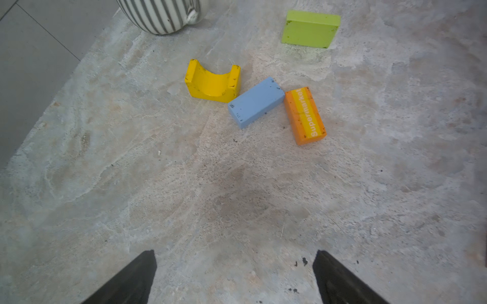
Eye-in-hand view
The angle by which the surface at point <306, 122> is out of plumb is 89 deg.
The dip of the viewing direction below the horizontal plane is 72 deg.
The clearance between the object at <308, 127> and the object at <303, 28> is 6.6 cm.
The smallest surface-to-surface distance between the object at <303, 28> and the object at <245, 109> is 6.2 cm.
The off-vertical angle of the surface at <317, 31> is 0 deg.
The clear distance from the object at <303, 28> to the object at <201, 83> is 8.0 cm.
